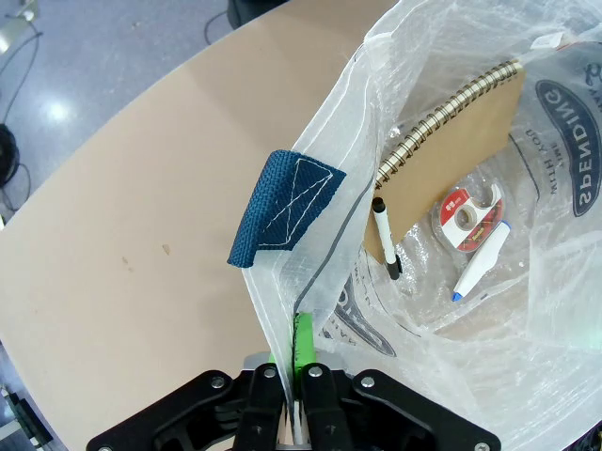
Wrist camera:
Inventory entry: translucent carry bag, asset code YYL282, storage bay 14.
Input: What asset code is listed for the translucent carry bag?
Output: The listed asset code is YYL282.
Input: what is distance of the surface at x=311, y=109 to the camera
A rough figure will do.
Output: 15 inches
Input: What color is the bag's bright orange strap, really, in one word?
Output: Blue
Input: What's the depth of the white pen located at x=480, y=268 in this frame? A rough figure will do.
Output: 12 inches
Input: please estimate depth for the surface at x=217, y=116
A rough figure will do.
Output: 15 inches
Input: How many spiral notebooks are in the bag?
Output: There is one spiral notebook in the bag.
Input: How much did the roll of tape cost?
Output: I can't tell what the tape cost from the photo.
